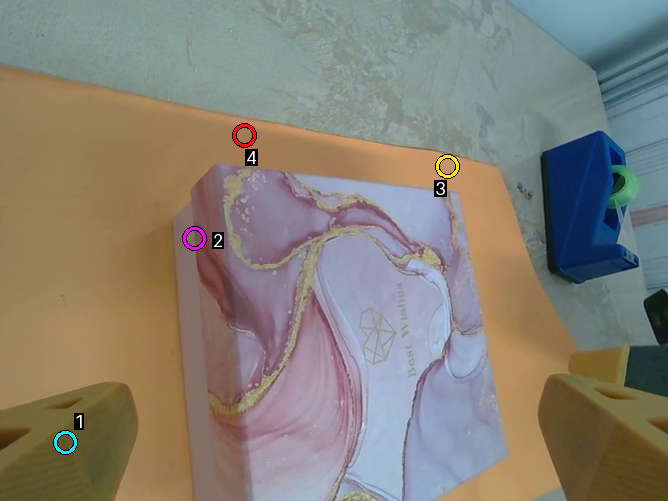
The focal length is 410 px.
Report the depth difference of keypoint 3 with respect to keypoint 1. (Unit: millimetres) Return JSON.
{"result_mm": 296}
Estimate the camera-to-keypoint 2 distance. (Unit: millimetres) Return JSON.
{"result_mm": 172}
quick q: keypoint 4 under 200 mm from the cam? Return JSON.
{"result": false}
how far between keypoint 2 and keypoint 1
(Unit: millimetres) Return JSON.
{"result_mm": 108}
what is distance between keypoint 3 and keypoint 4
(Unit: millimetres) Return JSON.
{"result_mm": 198}
